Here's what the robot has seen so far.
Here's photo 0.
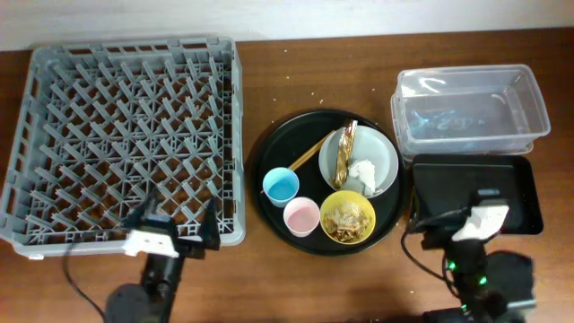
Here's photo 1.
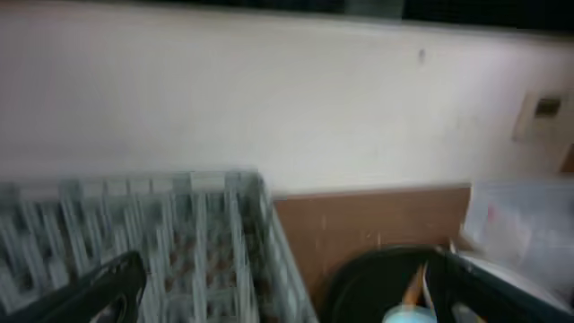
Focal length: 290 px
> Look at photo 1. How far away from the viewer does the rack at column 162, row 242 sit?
Around 48 centimeters.
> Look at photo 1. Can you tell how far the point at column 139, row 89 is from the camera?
Maybe 55 centimeters.
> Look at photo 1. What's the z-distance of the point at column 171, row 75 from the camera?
It's roughly 55 centimeters from the lens.
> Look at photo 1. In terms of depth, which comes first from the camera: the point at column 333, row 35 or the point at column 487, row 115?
The point at column 333, row 35.
